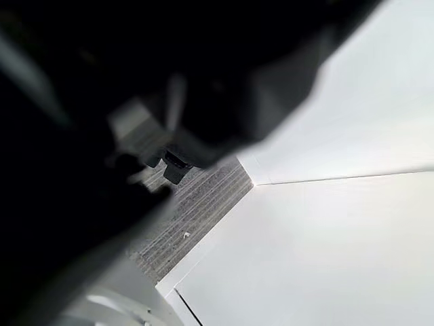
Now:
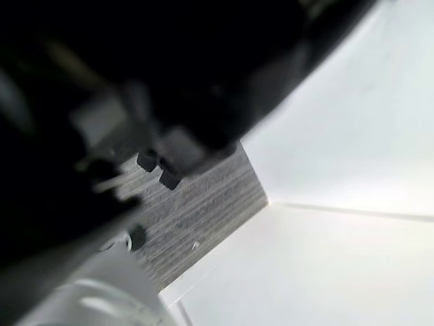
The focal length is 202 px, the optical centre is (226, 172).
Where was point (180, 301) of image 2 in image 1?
[176, 289]
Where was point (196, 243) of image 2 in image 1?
[186, 233]
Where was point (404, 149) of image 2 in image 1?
[367, 113]
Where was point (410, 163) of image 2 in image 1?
[373, 126]
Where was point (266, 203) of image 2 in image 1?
[251, 186]
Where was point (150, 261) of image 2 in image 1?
[142, 256]
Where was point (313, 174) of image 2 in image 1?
[291, 151]
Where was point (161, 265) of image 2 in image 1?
[154, 259]
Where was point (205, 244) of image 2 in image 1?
[195, 233]
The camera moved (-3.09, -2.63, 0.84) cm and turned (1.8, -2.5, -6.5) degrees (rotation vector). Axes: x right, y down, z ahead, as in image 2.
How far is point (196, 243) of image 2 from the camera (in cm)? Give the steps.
In image 1: (186, 233)
Lens distortion: small
With the camera's turn undone = (186, 233) rotated by (-1.8, 2.5, 6.5) degrees = (188, 235)
Shift in x = 188 - 196 = -8 px, too small to triangulate
Depth by eye ≈ 73.6 cm
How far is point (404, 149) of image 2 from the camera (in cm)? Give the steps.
In image 1: (367, 113)
Lens distortion: small
With the camera's turn undone = (367, 113) rotated by (-1.8, 2.5, 6.5) degrees = (385, 135)
Shift in x = 385 - 404 = -19 px
Pixels from centre = 385 - 226 = 159 px
Depth = (focal length * move right - pixels from centre * move ahead) / shift = (202 * (-3.09) - 159 * 0.84) / (-19) = (-624.18 - 133.56) / (-19) = -757.74 / (-19) = 39.9 cm
